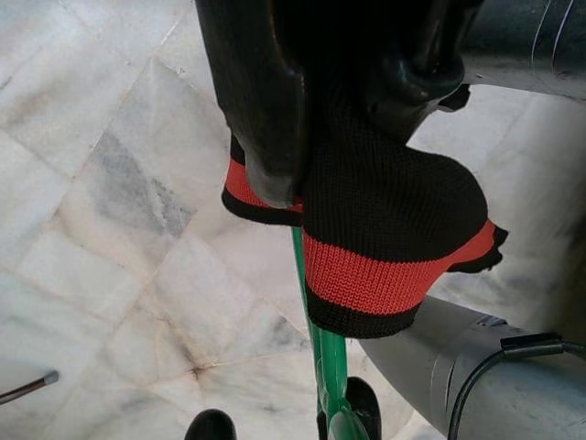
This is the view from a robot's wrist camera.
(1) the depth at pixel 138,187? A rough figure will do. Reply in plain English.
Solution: From the lens, pixel 138,187 is about 31 inches away.
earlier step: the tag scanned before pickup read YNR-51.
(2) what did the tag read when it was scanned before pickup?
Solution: the tag read YNR-51.
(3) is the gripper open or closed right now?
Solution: it looks closed around some fabric, though not completely shut.
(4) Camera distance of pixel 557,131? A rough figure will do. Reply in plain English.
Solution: Pixel 557,131 sits 32 inches from the camera.
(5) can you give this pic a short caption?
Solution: striped knit fabric above a marble floor
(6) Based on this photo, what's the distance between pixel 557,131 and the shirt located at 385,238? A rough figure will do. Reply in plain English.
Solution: Pixel 557,131 and the shirt located at 385,238 are 38 inches apart.
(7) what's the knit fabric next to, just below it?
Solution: it's right above a long green plastic piece that sticks out from under it.
